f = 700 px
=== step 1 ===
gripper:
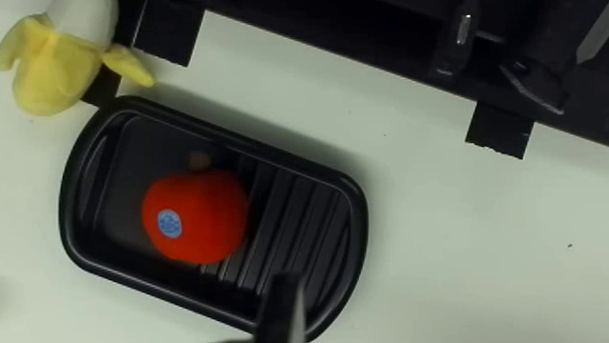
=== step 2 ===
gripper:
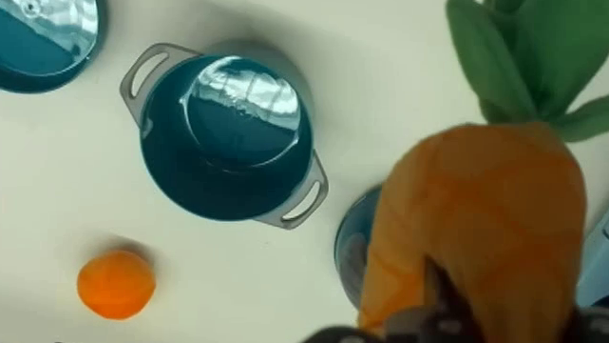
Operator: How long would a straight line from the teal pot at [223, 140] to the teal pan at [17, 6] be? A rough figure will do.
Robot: About 17 centimeters
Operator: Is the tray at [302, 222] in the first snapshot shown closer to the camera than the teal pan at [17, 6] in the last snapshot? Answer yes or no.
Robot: No
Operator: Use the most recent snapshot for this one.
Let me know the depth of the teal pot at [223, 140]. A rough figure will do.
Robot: About 53 centimeters
